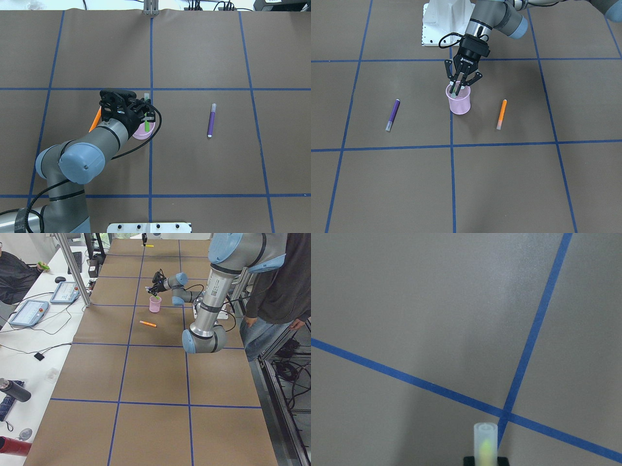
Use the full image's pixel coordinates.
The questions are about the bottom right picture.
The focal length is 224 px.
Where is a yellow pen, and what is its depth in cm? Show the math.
Pixel: (485, 441)
Edge pixels: (474, 444), (496, 444)
Apparent span = 496 - 474 = 22 px
True span ≈ 1.6 cm
Distance from the camera = focal length * true span / apparent span = 224 * 1.6 / 22 = 16.3 cm
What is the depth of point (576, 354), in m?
0.26
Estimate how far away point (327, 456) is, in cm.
28.3
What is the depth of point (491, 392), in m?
0.27
